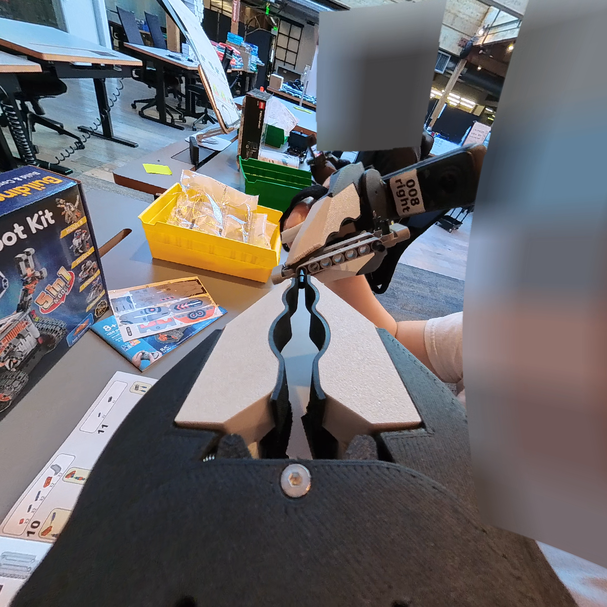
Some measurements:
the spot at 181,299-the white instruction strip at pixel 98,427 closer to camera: The white instruction strip at pixel 98,427.
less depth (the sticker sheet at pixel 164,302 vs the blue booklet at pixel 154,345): The blue booklet.
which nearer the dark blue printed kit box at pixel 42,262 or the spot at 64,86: The dark blue printed kit box at pixel 42,262.
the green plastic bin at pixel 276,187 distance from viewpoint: 80 centimeters.
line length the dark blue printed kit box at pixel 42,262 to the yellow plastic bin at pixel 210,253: 29 centimeters.
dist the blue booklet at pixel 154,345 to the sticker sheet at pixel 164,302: 10 centimeters.
